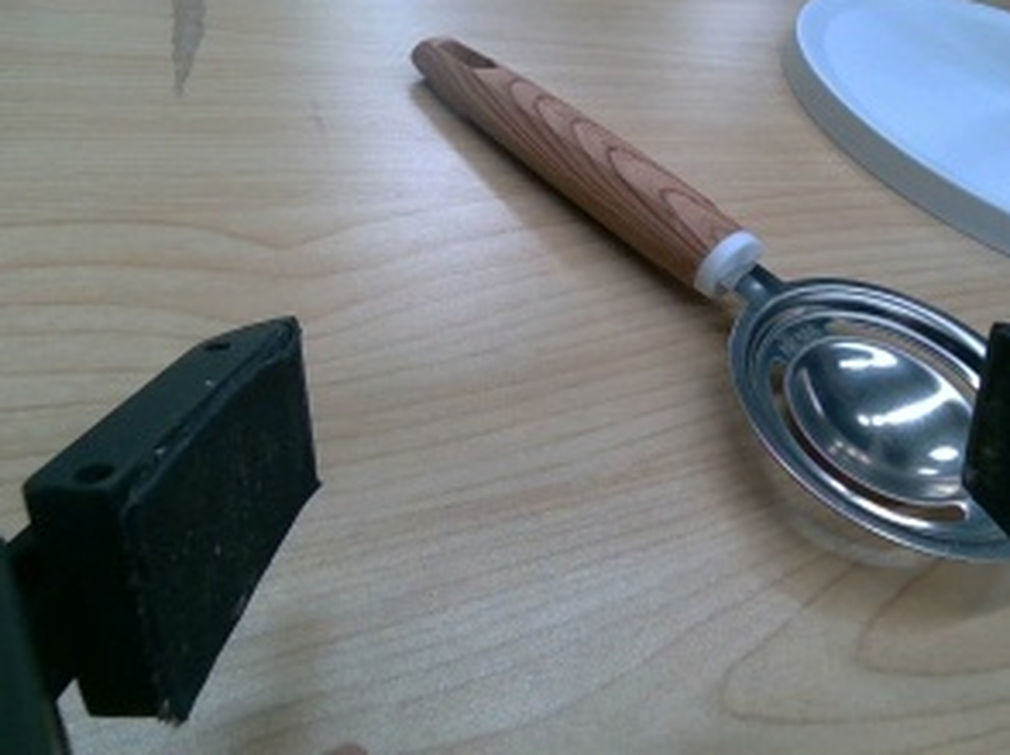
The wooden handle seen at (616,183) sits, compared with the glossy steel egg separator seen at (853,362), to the left in the photo.
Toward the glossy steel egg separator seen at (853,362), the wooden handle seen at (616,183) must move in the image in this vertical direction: down.
